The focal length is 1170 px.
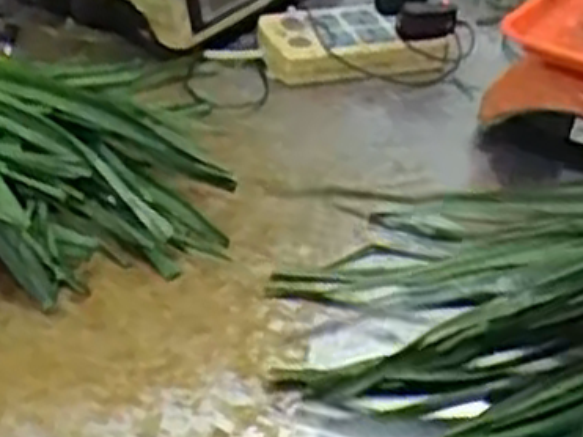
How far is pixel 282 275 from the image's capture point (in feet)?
3.004

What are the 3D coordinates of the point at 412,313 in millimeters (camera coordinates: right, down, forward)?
(90, 71, 884)

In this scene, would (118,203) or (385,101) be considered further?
(385,101)

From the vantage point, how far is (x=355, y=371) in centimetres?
80.4

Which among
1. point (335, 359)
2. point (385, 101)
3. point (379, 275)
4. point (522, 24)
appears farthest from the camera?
point (385, 101)

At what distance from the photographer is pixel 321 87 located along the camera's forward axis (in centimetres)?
114.6

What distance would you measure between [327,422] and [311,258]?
0.569 ft

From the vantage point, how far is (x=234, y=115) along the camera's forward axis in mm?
1107

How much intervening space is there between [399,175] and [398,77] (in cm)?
16.2

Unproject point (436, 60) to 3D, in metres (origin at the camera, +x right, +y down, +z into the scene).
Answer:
(0.143, -0.157, 1.183)

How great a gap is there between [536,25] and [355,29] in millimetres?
218

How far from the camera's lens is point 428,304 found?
89.2 cm

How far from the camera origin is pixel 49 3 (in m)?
1.244

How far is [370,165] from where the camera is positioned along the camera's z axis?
105.3 cm

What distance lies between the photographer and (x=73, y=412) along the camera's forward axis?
2.513 ft

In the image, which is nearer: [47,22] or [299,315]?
[299,315]

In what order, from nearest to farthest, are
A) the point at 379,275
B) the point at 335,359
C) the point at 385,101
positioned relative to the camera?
the point at 335,359 < the point at 379,275 < the point at 385,101

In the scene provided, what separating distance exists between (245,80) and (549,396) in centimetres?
49.9

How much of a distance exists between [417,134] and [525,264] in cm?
26.5

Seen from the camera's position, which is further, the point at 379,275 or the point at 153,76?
the point at 153,76

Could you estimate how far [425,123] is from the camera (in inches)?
44.00

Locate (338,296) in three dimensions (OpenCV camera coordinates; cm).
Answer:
(3.6, 5.9, 89.5)

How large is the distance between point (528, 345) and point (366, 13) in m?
0.494
